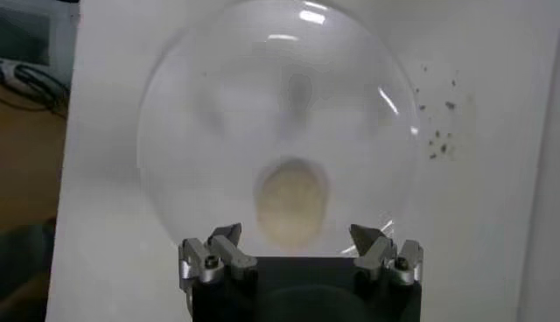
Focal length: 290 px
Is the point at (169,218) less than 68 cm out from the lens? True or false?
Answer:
true
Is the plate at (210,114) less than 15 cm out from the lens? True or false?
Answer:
false
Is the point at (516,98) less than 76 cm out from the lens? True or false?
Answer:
true
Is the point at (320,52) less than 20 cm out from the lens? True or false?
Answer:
false
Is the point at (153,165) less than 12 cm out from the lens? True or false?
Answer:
false
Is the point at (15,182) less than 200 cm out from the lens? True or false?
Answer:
true
